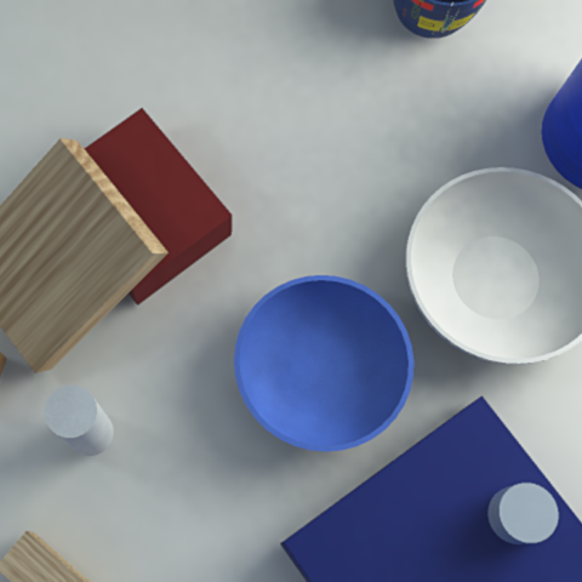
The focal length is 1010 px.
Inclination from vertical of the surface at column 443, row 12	2°
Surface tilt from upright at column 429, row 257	59°
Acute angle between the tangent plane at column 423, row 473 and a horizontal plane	0°
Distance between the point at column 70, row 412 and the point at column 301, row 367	0.146 m
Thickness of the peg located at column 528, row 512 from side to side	0.030 m
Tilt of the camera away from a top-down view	16°
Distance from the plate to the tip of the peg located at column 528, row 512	0.022 m
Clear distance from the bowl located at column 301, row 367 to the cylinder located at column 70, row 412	0.073 m
